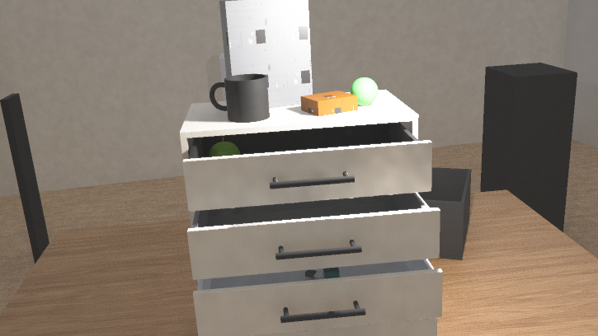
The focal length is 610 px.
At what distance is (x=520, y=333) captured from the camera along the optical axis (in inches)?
52.47

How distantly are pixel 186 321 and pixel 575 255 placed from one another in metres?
1.06

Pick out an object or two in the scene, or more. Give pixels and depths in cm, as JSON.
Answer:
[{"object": "box", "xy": [270, 44], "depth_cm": 122.8}, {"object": "ball", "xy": [364, 91], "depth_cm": 120.1}, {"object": "mug", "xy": [244, 98], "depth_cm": 113.4}]

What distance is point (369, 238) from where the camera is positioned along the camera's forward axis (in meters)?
0.99

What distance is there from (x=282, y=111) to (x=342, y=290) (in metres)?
0.41

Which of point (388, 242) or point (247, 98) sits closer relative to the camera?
point (388, 242)

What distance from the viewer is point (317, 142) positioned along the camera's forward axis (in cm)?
126.5

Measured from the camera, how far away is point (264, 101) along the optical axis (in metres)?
1.16

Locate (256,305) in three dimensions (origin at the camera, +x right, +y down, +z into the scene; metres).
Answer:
(-0.070, 0.225, 0.984)

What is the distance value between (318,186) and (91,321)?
0.80 m

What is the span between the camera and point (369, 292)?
995 mm

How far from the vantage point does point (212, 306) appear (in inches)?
38.48

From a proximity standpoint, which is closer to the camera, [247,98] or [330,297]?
[330,297]

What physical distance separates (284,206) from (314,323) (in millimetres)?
309

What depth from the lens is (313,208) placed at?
125.0cm

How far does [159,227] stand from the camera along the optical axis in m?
2.03

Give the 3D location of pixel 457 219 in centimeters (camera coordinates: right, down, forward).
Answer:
(43.1, 14.0, 165.0)
